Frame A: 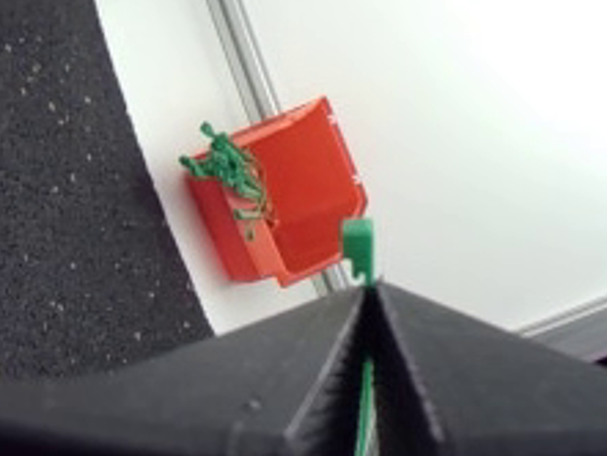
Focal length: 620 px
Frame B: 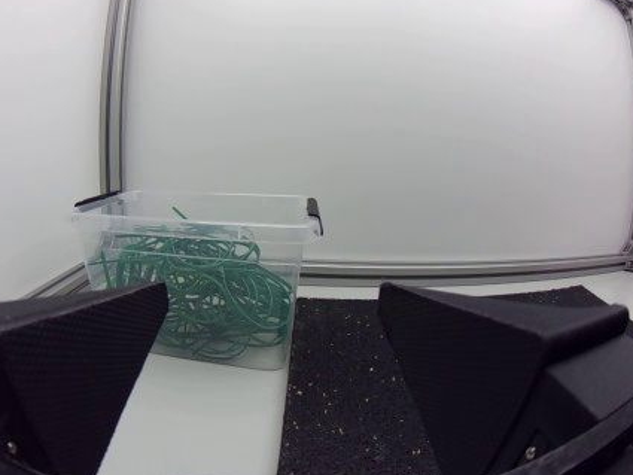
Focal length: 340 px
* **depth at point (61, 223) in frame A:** 38.3 cm
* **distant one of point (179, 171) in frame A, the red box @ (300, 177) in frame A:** the red box @ (300, 177) in frame A
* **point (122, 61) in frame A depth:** 54.9 cm
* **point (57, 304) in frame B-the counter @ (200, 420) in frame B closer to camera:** point (57, 304) in frame B
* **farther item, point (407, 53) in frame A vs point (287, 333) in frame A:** point (407, 53) in frame A
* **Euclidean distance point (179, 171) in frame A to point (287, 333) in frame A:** 54.2 cm
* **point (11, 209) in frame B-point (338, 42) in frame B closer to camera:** point (11, 209) in frame B
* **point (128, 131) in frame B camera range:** 57.5 cm
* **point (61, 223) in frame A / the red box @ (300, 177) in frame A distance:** 42.3 cm
